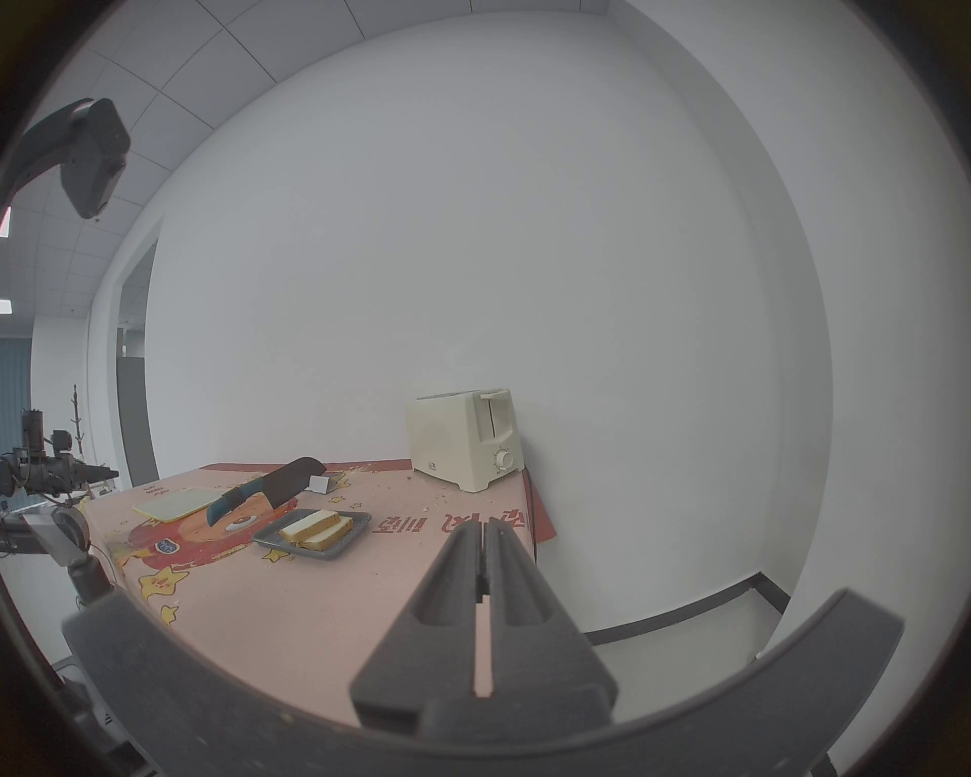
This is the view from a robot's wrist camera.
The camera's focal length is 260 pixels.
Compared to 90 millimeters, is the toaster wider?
yes

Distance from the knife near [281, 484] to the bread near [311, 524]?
213 millimeters

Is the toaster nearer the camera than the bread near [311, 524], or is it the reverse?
the bread

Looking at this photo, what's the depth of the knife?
411 millimeters

